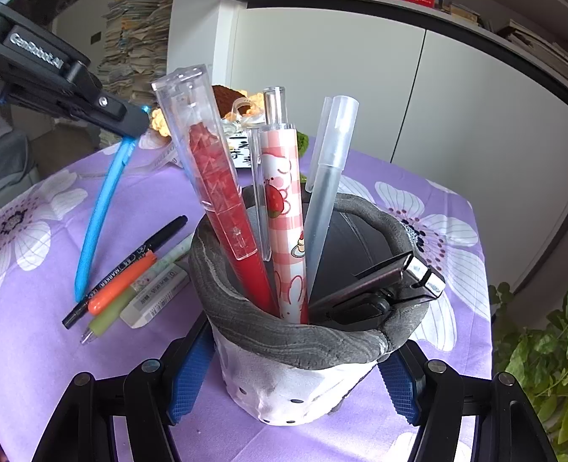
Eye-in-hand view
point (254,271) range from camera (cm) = 8
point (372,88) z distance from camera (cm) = 54
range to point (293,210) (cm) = 8
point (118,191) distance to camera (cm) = 26
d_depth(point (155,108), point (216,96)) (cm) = 60
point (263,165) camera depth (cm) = 7
